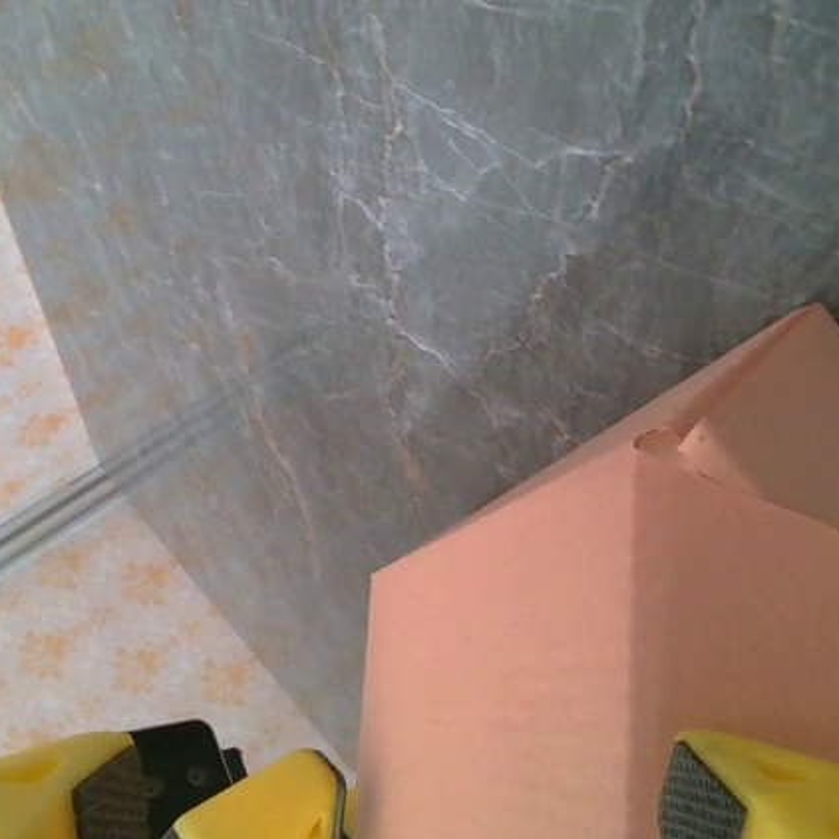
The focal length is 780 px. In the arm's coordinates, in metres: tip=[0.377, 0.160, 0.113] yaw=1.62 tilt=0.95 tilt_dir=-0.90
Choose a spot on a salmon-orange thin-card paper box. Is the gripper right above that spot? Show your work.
Salmon-orange thin-card paper box: at (764, 561)
Going straight down, the gripper lands at: (587, 595)
Offset right in the image ≈ 0.013 m
Offset up in the image ≈ 0.005 m
Image right, in the arm's axes = (cos(yaw), sin(yaw)) = (cos(1.62), sin(1.62)) = (-0.049, 0.999)
Image up, in the arm's axes = (-sin(yaw), cos(yaw)) = (-0.999, -0.049)
Move = offset right · image right + offset up · image up = 0.013 · (-0.049, 0.999) + 0.005 · (-0.999, -0.049) = (-0.006, 0.013) m
Target = tip + move = (0.377, 0.160) + (-0.006, 0.013) = (0.371, 0.173) m
Length of the move = √((-0.006)² + 0.013²) = 0.014 m
Lined up (within 0.02 m)? 0.014 < 0.02, so yes
